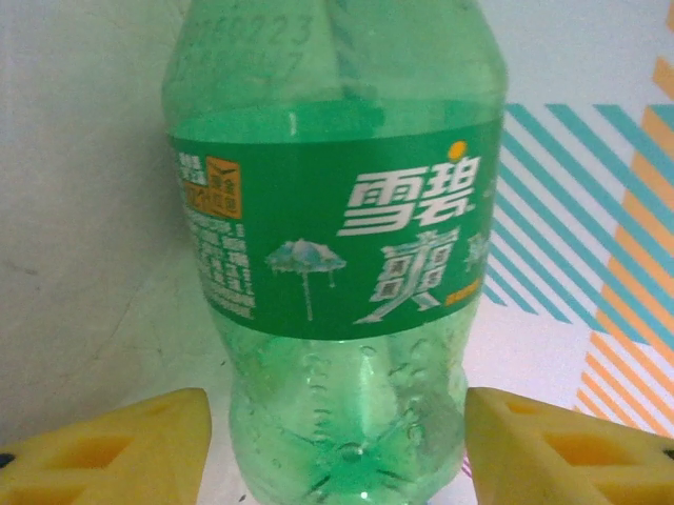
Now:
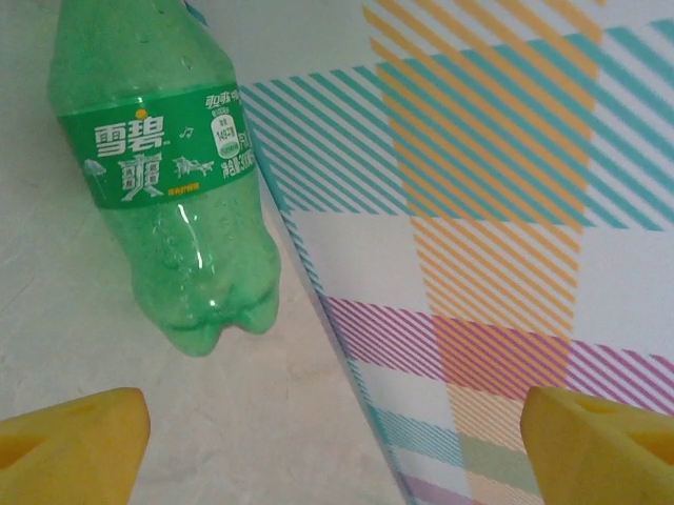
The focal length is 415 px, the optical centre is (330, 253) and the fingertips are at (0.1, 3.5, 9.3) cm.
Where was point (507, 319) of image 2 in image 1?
out of view
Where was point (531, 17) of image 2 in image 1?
out of view
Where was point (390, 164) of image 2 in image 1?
[596, 261]
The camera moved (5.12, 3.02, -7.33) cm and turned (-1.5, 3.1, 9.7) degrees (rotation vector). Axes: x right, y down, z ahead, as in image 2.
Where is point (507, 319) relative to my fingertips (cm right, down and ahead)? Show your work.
Match in image 1: out of view, so can't triangulate
Depth ~ 26.1 cm
Right of the camera = (x - centre x) * depth / focal length = (507 - 330) * 26.1 / 415 = 11.1 cm
Down from the camera = (y - centre y) * depth / focal length = (319 - 253) * 26.1 / 415 = 4.2 cm
Offset = (right, down, depth) - fingertips = (11.1, 4.2, 26.1) - (0.1, 3.5, 9.3) = (11.0, 0.7, 16.8) cm
If I closed now, would that point be between the fingertips? no
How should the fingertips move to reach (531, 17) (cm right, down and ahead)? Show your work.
Match in image 1: out of view, so can't triangulate
Depth ~ 14.8 cm
Right of the camera ~ 7.3 cm
Down from the camera ~ -8.6 cm
Offset = (right, down, depth) - fingertips = (7.3, -8.6, 14.8) - (0.1, 3.5, 9.3) = (7.2, -12.1, 5.5) cm
If I closed now, would that point be between the fingertips? no
